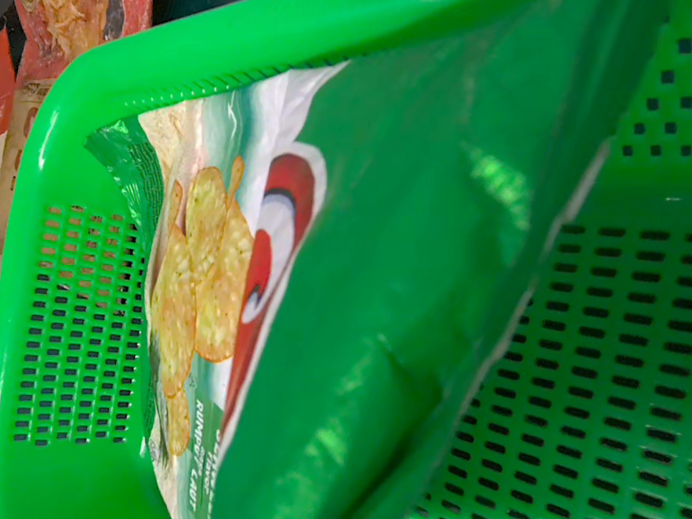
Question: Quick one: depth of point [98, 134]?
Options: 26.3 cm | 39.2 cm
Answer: 26.3 cm

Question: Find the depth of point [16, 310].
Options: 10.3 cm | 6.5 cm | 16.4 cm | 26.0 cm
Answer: 26.0 cm

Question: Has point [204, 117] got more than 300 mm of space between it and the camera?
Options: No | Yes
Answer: No

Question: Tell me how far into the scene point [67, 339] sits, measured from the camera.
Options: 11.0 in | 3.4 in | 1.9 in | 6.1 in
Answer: 11.0 in

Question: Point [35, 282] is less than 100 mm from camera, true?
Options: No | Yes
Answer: No

